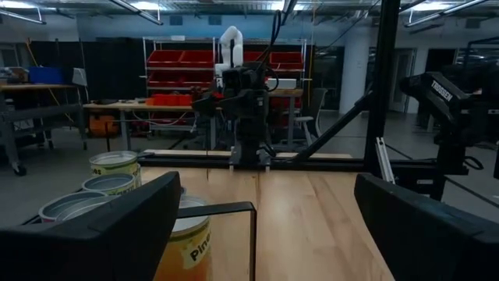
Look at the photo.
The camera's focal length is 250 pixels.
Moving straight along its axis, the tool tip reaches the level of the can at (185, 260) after 78 mm.
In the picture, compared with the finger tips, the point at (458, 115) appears higher.
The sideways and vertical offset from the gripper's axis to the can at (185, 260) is 68 mm left and 119 mm down.
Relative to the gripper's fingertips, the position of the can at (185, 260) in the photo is lower.
